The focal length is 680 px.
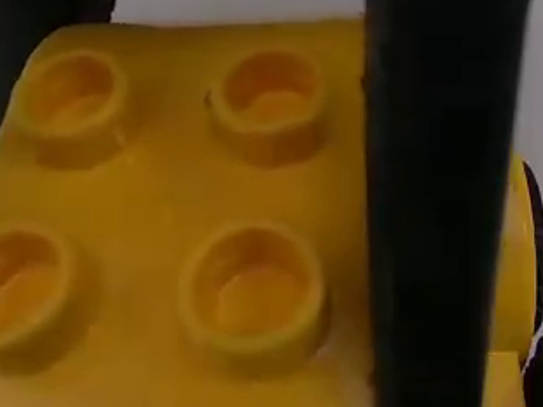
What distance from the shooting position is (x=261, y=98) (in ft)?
0.187

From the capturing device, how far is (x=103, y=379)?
0.157 feet

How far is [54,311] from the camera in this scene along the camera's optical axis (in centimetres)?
4.8

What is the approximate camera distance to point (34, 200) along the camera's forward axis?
54 mm

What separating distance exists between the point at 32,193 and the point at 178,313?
0.64 inches

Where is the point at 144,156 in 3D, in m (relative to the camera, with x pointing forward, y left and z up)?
(0.055, 0.010, 0.004)

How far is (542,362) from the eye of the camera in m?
0.083

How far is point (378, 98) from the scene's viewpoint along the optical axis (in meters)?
0.041

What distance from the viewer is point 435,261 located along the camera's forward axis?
42 mm

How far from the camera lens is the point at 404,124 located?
0.131 feet

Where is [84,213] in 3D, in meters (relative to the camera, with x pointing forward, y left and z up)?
(0.053, 0.014, -0.001)

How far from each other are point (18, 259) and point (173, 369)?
0.014 meters

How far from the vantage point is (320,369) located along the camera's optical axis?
0.048 m

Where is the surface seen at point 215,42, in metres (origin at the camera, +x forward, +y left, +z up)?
(0.060, 0.005, 0.014)

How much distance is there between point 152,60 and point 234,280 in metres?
0.022
